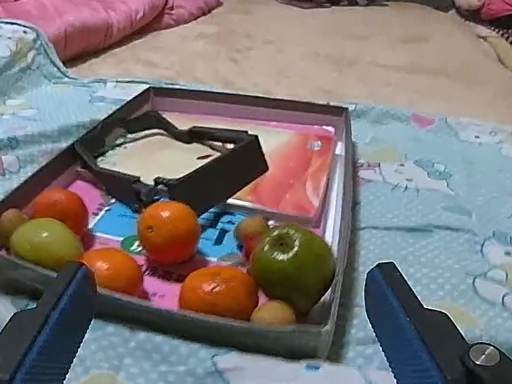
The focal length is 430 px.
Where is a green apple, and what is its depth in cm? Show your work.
Position in the image: (293, 266)
Edges: (271, 298), (316, 234)
Size in pixels = sqrt((316 - 271)**2 + (298 - 234)**2) = 78 px
Physical size ~ 4.0 cm
Depth = focal length * physical size / size in pixels = 430 * 4.0 / 78 = 22.1 cm
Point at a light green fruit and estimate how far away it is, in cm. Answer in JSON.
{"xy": [44, 242], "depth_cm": 22.6}
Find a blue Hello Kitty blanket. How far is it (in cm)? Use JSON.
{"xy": [487, 270], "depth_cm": 24.3}
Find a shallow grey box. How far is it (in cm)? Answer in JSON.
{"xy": [166, 322], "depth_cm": 19.7}
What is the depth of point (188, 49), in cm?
78.5
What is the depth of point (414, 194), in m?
0.335
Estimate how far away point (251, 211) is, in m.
0.313
